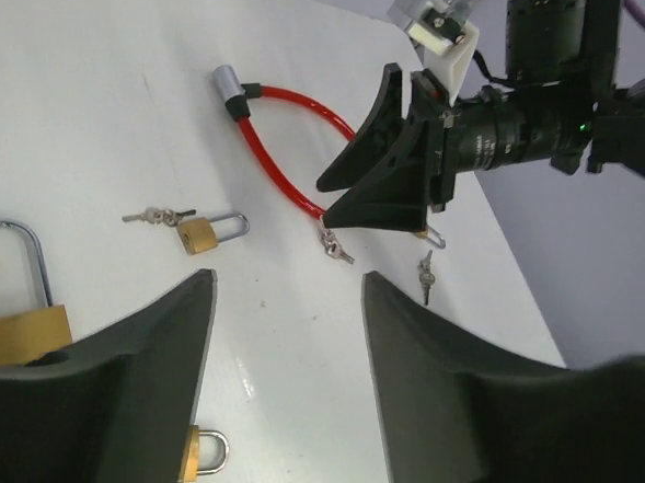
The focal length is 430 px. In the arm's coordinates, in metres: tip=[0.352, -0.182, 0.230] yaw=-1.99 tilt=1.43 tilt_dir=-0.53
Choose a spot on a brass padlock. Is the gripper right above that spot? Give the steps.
Brass padlock: at (220, 438)
Going straight down, the gripper lands at: (111, 374)
Offset right in the image ~ 0.090 m
Offset up in the image ~ -0.040 m
Image right, in the arm's axes = (cos(yaw), sin(yaw)) = (cos(-1.99), sin(-1.99)) = (-0.407, -0.913)
Image up, in the arm's axes = (-sin(yaw), cos(yaw)) = (0.913, -0.407)
Move = offset right * image right + offset up * image up = 0.090 * (-0.407, -0.913) + (-0.040) * (0.913, -0.407) = (-0.073, -0.066) m
New position = tip + move = (0.352, -0.182) + (-0.073, -0.066) = (0.279, -0.248) m
Length of the move = sqrt((-0.073)**2 + (-0.066)**2) = 0.098 m
Lined up (within 0.02 m)? 0.098 >= 0.02, so no
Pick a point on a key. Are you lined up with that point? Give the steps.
Key: at (152, 215)
Going straight down, the gripper lands at: (111, 374)
Offset right in the image ~ 0.007 m
Offset up in the image ~ 0.132 m
Image right, in the arm's axes = (cos(yaw), sin(yaw)) = (cos(-1.99), sin(-1.99)) = (-0.407, -0.913)
Image up, in the arm's axes = (-sin(yaw), cos(yaw)) = (0.913, -0.407)
Move = offset right * image right + offset up * image up = 0.007 * (-0.407, -0.913) + 0.132 * (0.913, -0.407) = (0.118, -0.060) m
New position = tip + move = (0.352, -0.182) + (0.118, -0.060) = (0.470, -0.242) m
Length of the move = sqrt(0.118**2 + (-0.060)**2) = 0.132 m
Lined up (within 0.02 m)? 0.132 >= 0.02, so no
